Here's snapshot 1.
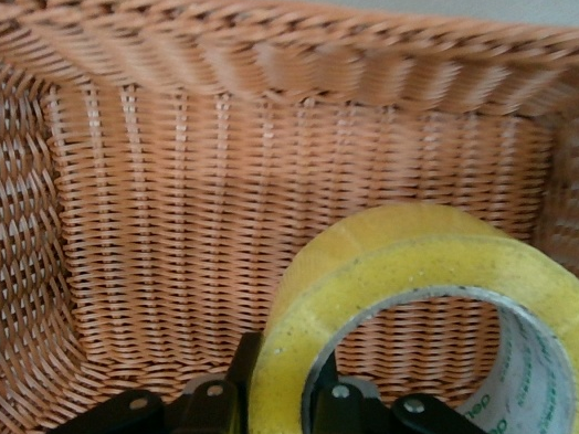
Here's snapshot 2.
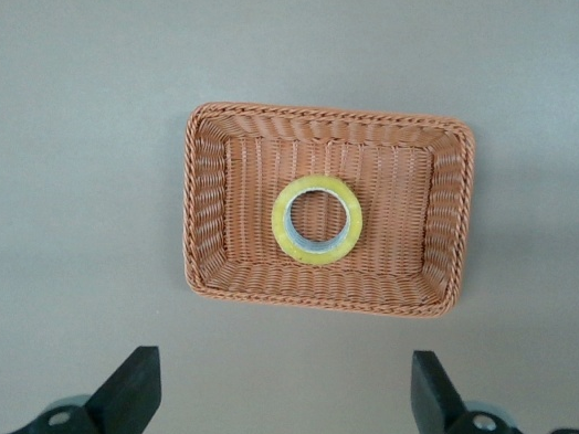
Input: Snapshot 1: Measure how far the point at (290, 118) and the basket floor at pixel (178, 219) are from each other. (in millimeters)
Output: 86mm
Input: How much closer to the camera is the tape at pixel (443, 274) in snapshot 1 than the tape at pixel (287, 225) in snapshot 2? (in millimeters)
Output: 429mm
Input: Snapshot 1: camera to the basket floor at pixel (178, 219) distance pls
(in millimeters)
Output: 250mm
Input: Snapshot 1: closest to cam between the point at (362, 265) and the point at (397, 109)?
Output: the point at (362, 265)
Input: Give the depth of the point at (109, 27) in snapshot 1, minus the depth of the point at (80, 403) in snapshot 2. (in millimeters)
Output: 50mm
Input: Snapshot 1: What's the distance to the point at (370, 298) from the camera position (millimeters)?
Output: 115mm
